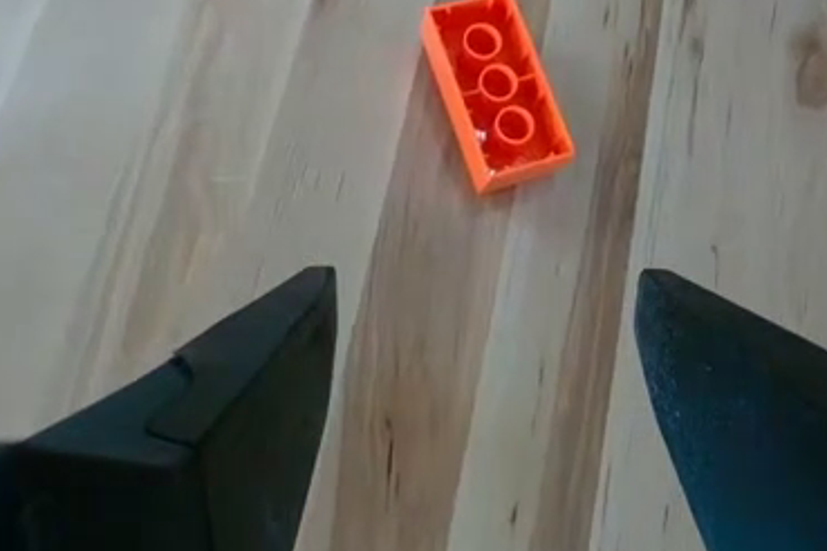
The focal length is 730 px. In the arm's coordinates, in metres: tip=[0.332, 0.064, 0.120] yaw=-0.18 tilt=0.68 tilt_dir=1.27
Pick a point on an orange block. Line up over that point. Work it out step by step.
Orange block: at (498, 90)
Where the gripper would land: (427, 370)
Offset right in the image ~ 0.023 m
Offset up in the image ~ 0.094 m
Image right, in the arm's axes = (cos(yaw), sin(yaw)) = (cos(-0.18), sin(-0.18)) = (0.984, -0.179)
Image up, in the arm's axes = (-sin(yaw), cos(yaw)) = (0.179, 0.984)
Move = offset right * image right + offset up * image up = 0.023 * (0.984, -0.179) + 0.094 * (0.179, 0.984) = (0.039, 0.088) m
New position = tip + move = (0.332, 0.064) + (0.039, 0.088) = (0.371, 0.152) m
Distance to move = sqrt(0.039**2 + 0.088**2) = 0.096 m
Already lined up (within 0.02 m)? 0.096 >= 0.02, so no
